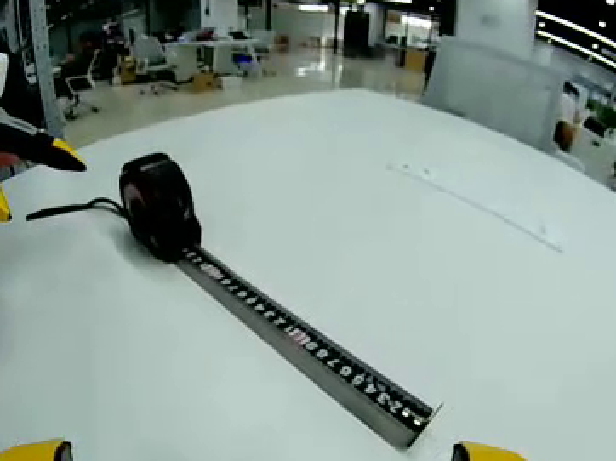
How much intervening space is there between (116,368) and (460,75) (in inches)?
46.68

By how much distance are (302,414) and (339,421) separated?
22 millimetres

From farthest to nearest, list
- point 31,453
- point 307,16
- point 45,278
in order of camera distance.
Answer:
1. point 307,16
2. point 45,278
3. point 31,453

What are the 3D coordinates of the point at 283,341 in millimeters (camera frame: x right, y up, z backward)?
(-16, -73, -230)

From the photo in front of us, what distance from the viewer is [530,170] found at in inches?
22.26

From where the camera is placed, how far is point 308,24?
5.46 m

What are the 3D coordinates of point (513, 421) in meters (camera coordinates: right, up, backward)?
(0.141, -0.120, -0.187)

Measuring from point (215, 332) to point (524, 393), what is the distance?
22.7cm

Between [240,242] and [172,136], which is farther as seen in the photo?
[172,136]

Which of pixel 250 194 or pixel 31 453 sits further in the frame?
pixel 250 194

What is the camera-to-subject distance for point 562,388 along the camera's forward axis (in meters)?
0.21

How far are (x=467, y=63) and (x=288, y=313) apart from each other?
3.582 ft

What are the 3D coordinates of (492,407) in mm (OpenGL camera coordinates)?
(127, -112, -196)

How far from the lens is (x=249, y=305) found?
25.5 centimetres

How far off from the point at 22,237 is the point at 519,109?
1209 millimetres

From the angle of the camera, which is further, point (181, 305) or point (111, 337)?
point (181, 305)

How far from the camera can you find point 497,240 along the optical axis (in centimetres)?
36.2

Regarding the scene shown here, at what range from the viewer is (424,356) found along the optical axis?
0.23 m

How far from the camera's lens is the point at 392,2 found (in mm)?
5142

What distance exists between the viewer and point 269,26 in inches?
209.47

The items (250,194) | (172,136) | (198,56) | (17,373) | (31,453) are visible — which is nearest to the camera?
(31,453)

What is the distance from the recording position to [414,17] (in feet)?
16.66

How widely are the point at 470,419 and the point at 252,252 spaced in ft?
0.74
